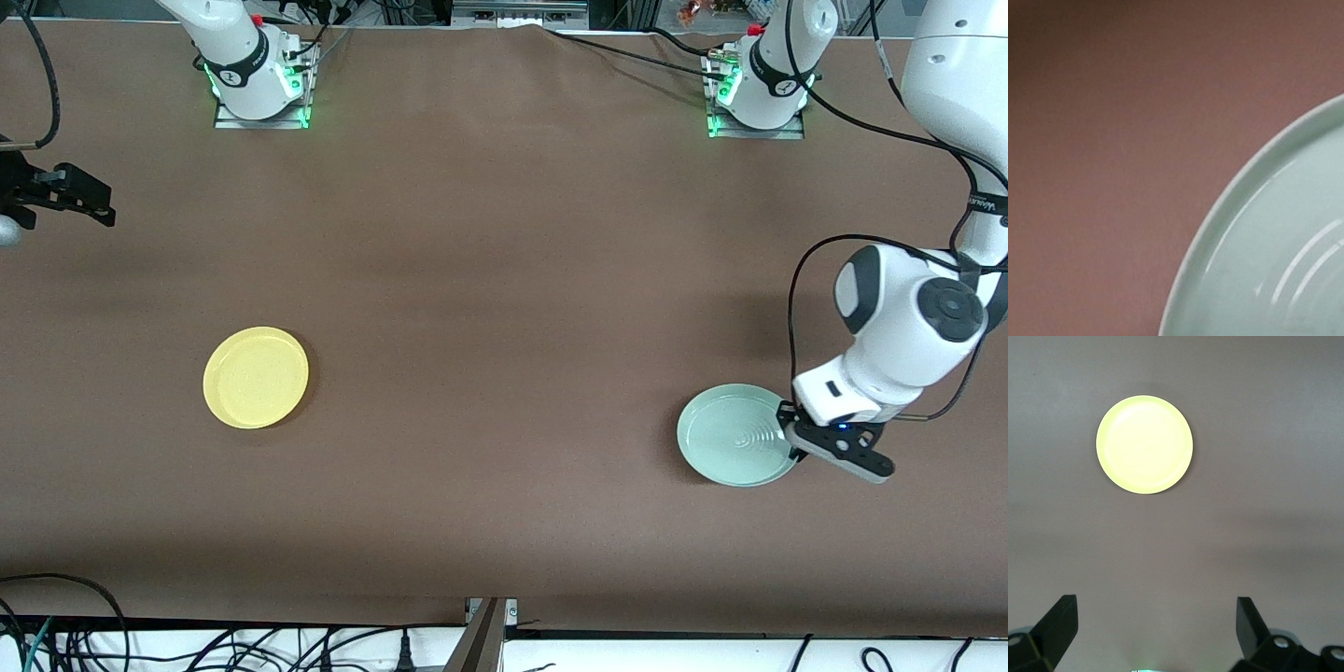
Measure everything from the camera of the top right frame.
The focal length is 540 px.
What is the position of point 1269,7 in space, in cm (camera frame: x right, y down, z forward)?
(5.5, -9.5, 32.0)

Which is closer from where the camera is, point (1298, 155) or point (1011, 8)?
point (1298, 155)

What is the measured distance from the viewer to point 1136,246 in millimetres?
303

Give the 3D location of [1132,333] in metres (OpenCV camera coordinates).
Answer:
(-0.023, 0.091, 0.293)

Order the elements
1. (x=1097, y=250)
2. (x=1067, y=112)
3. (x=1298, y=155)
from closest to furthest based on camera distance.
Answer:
(x=1298, y=155), (x=1097, y=250), (x=1067, y=112)

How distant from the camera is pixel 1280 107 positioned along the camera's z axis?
30.6cm

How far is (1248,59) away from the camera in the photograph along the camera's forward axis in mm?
315

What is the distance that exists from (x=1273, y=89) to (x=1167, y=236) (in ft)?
0.337

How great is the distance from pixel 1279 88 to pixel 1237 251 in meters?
0.168

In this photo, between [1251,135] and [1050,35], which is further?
[1050,35]

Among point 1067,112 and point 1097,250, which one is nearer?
point 1097,250

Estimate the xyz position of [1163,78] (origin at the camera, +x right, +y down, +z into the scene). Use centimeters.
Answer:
(-0.7, -5.2, 32.1)

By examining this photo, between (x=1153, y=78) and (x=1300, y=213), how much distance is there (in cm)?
17.8

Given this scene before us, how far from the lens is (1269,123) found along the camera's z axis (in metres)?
0.305

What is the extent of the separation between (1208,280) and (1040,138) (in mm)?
194

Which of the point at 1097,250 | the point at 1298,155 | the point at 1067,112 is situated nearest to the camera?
the point at 1298,155

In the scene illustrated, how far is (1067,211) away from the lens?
1.026ft

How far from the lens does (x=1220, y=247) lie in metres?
0.162

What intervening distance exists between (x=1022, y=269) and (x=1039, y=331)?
0.118 ft

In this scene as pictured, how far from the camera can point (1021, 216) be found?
1.038ft

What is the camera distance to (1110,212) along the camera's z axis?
30.9cm

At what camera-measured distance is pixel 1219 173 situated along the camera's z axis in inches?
11.96

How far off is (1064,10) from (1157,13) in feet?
0.195
